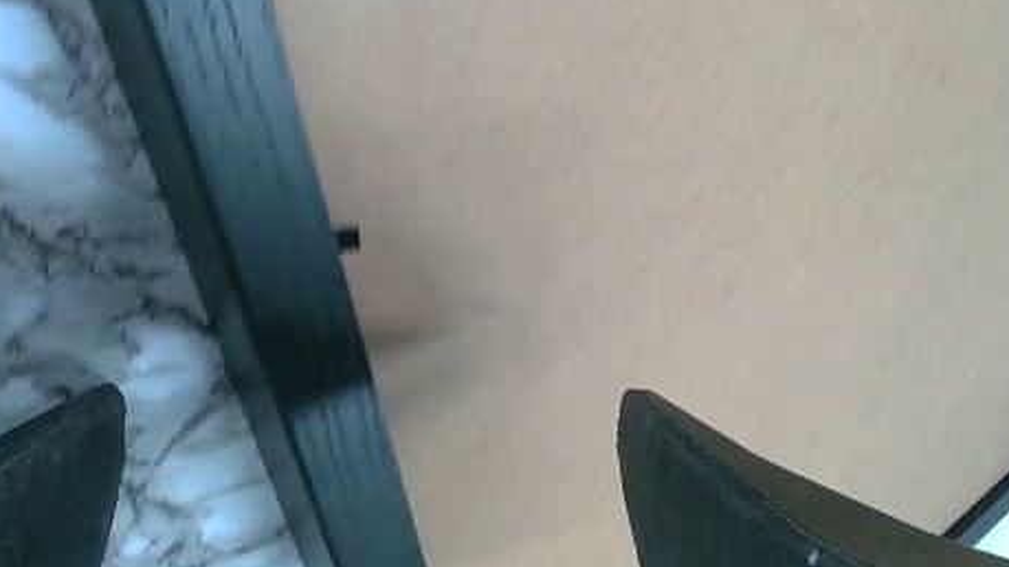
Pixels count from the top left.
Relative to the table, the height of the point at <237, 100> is two centimetres.
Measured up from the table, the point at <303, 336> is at two centimetres.
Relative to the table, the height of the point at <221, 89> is two centimetres.
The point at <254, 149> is two centimetres above the table.
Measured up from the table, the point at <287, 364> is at two centimetres.
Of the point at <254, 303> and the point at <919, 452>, the point at <254, 303> is higher.
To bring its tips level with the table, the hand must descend three centimetres.
